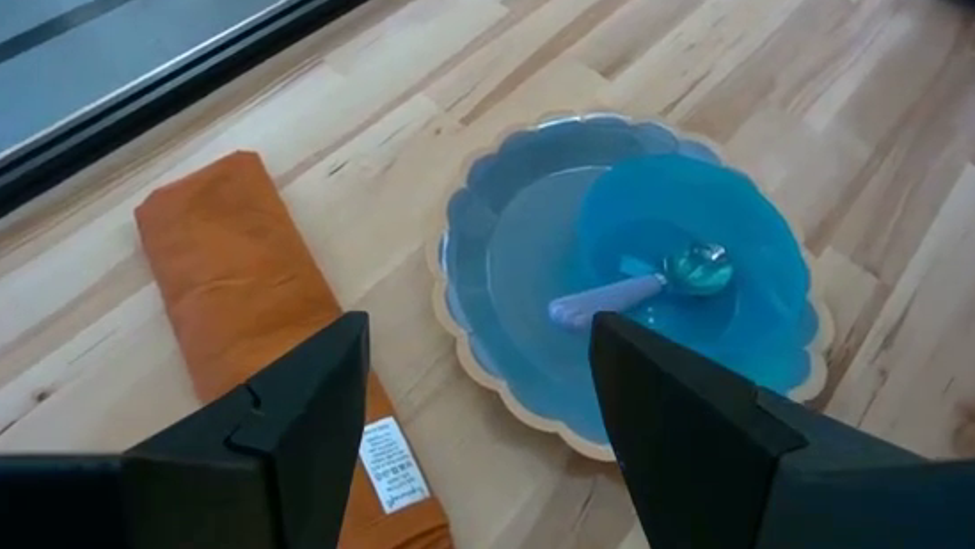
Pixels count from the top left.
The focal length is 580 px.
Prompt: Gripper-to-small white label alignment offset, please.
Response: It needs 3.5 centimetres to the left and 12.2 centimetres down.

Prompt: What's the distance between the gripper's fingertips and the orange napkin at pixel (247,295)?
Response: The fingertips are 21.5 centimetres from the orange napkin.

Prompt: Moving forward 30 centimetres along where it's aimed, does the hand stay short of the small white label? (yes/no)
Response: no

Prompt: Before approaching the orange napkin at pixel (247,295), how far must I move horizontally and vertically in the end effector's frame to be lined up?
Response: The in-plane displacement from the gripper axis to the orange napkin at pixel (247,295) amounts to 10.9 centimetres to the left and 7.1 centimetres down.

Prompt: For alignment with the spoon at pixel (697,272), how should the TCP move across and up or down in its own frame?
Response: The in-plane displacement from the gripper axis to the spoon at pixel (697,272) amounts to 13.5 centimetres to the right and 7.1 centimetres down.

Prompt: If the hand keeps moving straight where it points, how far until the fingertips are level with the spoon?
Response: 20.3 centimetres forward.

